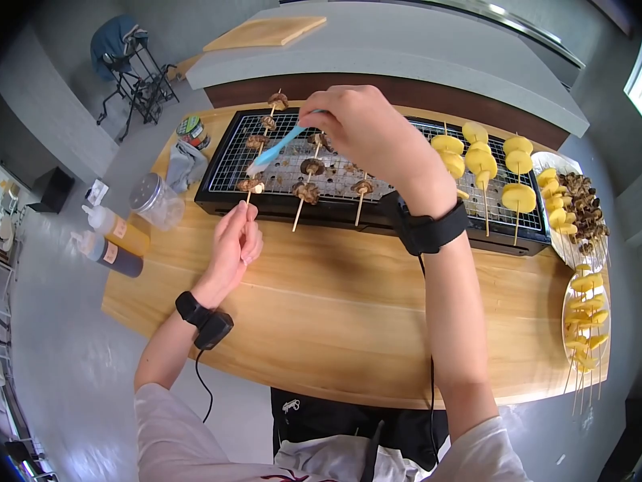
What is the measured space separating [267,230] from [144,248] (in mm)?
295

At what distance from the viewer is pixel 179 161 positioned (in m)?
0.494

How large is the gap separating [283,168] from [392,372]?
388 millimetres

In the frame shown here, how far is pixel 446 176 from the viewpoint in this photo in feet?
0.609

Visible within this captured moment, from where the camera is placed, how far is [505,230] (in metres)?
0.290

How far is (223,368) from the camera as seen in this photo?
328 millimetres

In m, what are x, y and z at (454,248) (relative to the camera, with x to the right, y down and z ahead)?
(0.116, 0.006, 0.193)

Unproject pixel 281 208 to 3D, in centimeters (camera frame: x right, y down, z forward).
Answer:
(-6.1, -5.0, 38.0)

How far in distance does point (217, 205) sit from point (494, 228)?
456 millimetres

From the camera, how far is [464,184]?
389mm

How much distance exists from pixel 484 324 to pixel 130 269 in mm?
634

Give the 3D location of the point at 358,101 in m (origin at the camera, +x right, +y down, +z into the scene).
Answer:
(0.029, -0.113, 0.174)

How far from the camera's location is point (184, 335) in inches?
12.20

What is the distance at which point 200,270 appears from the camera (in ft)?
1.308

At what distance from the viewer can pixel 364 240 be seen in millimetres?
380

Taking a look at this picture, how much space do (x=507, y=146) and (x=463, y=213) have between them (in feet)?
0.912

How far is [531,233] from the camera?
0.276 m
